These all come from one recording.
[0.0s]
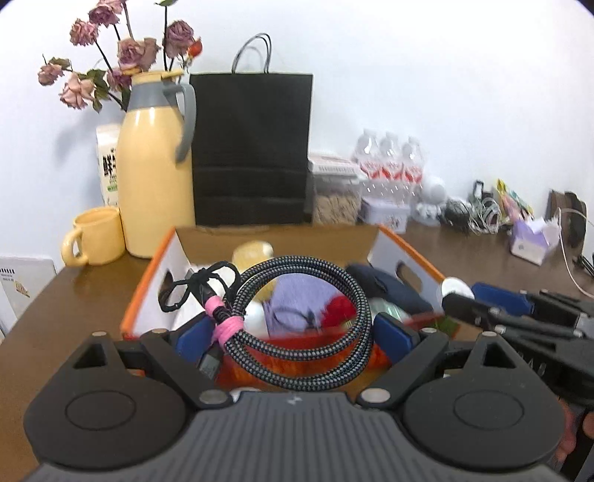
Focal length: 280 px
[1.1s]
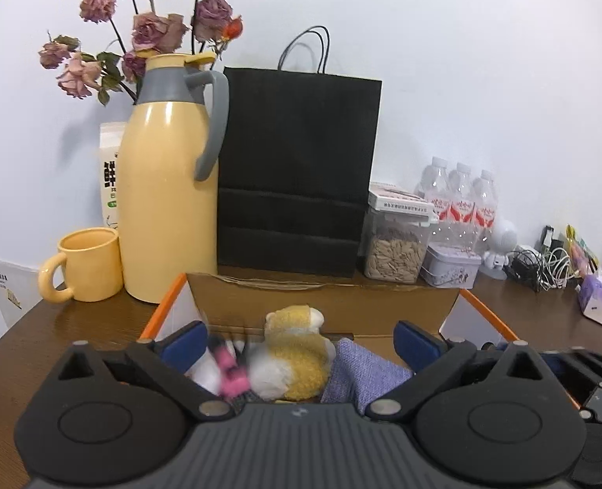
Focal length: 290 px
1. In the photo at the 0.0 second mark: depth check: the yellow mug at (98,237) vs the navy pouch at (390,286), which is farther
The yellow mug
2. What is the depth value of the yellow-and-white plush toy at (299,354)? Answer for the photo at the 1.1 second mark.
21.6cm
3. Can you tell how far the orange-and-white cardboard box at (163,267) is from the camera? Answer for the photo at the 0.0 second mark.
30.4cm
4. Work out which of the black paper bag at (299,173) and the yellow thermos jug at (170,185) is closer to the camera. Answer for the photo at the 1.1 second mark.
The yellow thermos jug
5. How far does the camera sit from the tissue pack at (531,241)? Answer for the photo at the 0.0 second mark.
50.8cm
